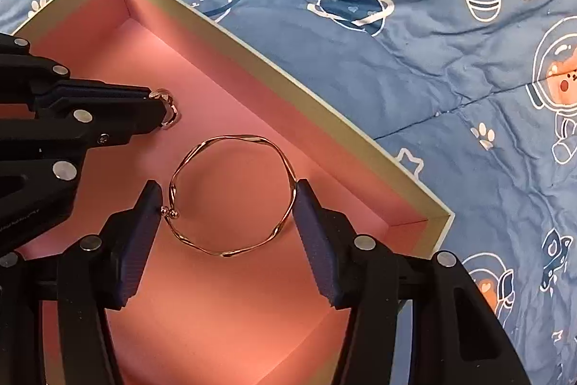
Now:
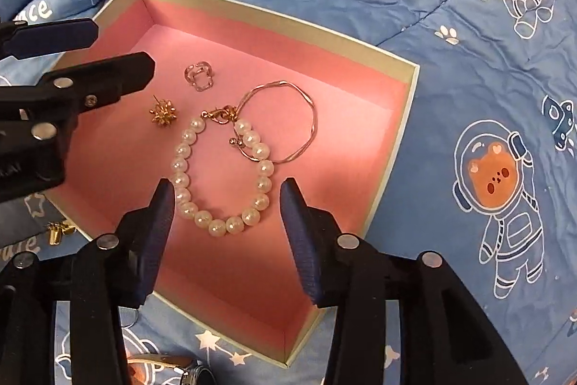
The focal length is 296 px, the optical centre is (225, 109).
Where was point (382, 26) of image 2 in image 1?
[416, 103]
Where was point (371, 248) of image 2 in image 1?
on the gripper
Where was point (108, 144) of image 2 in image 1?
hidden
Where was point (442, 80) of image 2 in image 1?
[462, 195]
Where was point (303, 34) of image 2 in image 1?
[319, 117]
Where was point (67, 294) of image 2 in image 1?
on the gripper
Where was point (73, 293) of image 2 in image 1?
on the gripper
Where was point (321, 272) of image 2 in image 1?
on the gripper
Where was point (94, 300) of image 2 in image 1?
on the gripper
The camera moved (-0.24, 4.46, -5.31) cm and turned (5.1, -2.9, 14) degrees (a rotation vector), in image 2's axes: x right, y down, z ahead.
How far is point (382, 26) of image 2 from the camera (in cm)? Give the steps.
Match in image 1: (416, 103)
Lens distortion: too large to triangulate
Depth by eye ~ 19.4 cm
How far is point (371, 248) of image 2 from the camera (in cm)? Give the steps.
Match in image 1: it moves with the camera, so can't triangulate
Depth by eye ~ 7.1 cm
